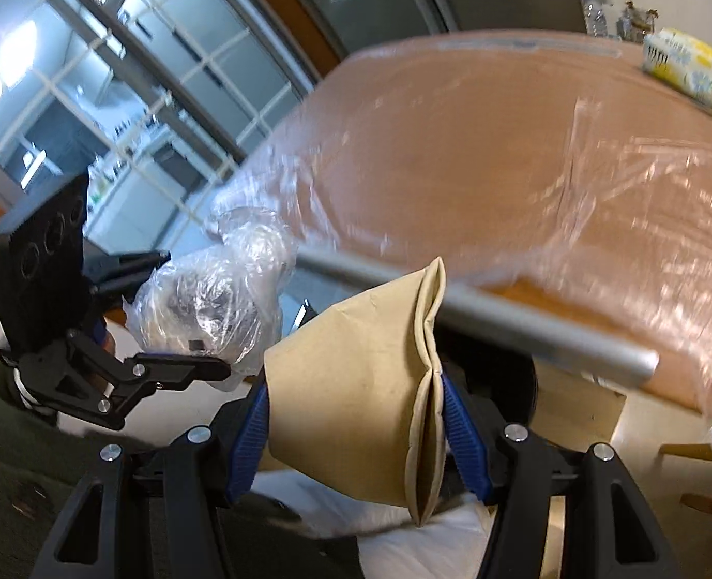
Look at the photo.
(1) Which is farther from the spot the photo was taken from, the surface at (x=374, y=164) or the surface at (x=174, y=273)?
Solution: the surface at (x=374, y=164)
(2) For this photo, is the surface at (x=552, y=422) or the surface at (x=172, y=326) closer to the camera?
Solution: the surface at (x=172, y=326)
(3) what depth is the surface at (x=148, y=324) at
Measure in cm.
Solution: 13.7 centimetres
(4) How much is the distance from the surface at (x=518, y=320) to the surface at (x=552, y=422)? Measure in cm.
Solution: 41.8 centimetres
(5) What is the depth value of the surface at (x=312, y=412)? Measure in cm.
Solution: 10.3 centimetres
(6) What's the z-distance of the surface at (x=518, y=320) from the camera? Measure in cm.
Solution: 13.9 centimetres
